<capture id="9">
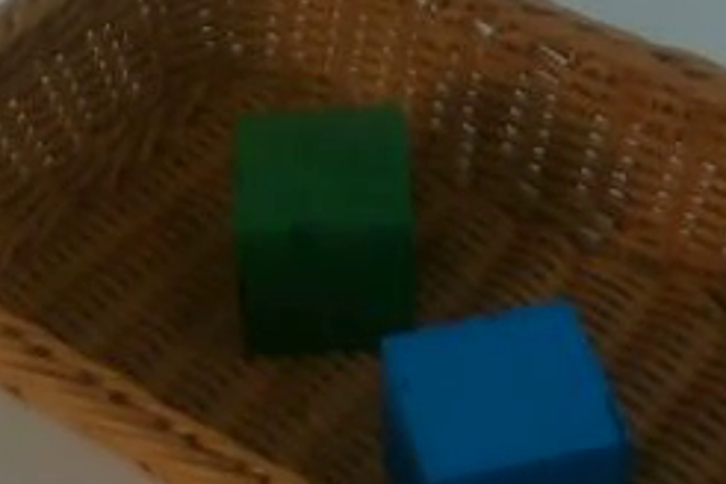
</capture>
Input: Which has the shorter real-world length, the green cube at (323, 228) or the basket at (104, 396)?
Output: the green cube
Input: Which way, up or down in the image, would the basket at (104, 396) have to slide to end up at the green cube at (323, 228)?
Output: up
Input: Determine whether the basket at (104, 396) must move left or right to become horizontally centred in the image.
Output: right
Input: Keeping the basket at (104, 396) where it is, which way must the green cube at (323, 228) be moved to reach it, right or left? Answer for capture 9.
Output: left
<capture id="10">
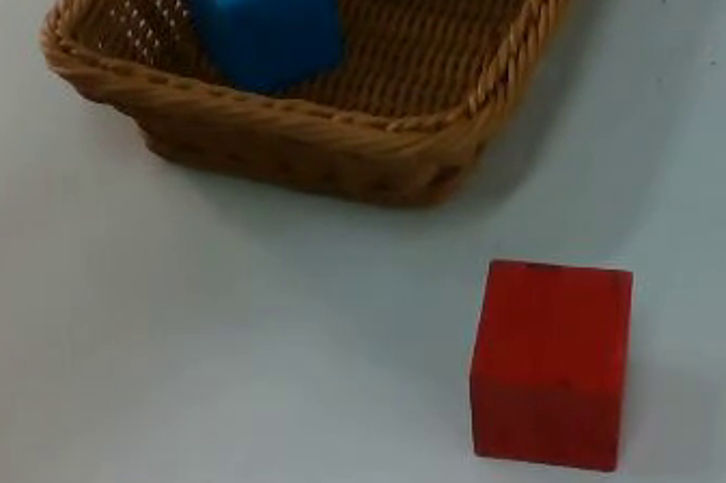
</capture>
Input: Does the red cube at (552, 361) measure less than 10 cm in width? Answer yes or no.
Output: yes
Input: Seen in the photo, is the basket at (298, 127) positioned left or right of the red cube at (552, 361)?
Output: left
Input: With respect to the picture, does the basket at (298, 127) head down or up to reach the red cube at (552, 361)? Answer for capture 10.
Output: down
